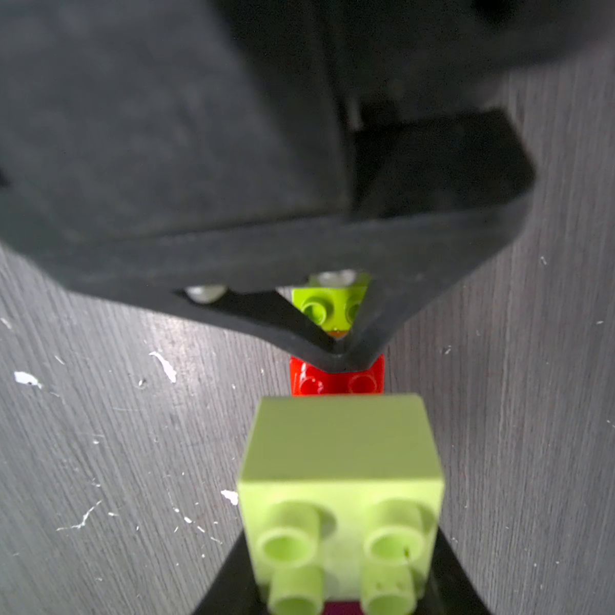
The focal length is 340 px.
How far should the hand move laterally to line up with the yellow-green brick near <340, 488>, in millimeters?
Left: 2 mm
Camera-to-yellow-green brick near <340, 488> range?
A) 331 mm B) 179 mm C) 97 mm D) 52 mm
D
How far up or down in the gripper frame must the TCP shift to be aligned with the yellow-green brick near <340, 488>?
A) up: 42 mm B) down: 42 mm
A
